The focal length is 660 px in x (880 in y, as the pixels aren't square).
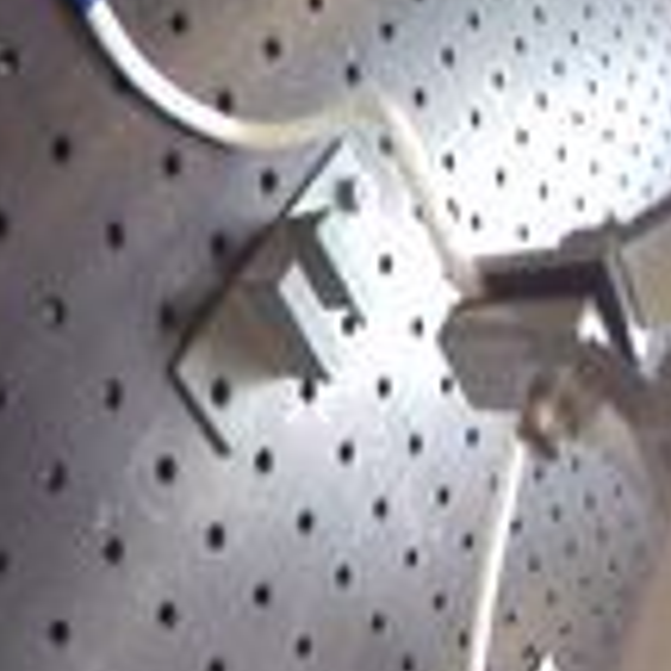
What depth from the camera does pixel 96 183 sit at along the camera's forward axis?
0.173 meters

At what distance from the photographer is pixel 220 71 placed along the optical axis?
19.6 cm

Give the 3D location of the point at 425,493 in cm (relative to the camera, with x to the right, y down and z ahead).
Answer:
(3.6, 4.7, 25.4)

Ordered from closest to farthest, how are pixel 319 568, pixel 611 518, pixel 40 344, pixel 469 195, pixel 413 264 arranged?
pixel 40 344, pixel 319 568, pixel 413 264, pixel 469 195, pixel 611 518

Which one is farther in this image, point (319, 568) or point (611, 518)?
point (611, 518)

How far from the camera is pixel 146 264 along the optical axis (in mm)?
183

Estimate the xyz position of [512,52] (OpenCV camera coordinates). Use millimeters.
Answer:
(83, -100, 289)

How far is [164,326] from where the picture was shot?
19.0 centimetres

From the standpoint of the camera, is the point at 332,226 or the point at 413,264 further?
the point at 413,264

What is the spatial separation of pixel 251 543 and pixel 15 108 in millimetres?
123

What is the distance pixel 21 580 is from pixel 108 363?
2.06 inches

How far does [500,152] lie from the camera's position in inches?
11.11

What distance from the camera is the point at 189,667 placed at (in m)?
0.191

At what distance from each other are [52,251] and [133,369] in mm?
34

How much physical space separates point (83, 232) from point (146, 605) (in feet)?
0.275

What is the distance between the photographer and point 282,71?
0.690 ft

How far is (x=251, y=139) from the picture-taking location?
19.6cm

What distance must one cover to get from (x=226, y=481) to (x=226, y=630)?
37 mm

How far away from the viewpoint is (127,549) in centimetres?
17.9

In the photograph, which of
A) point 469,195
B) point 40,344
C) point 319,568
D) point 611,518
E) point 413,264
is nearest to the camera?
point 40,344

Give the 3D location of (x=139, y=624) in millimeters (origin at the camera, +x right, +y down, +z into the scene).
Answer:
(-58, 65, 182)

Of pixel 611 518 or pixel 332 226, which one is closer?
pixel 332 226

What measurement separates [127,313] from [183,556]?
0.058 m
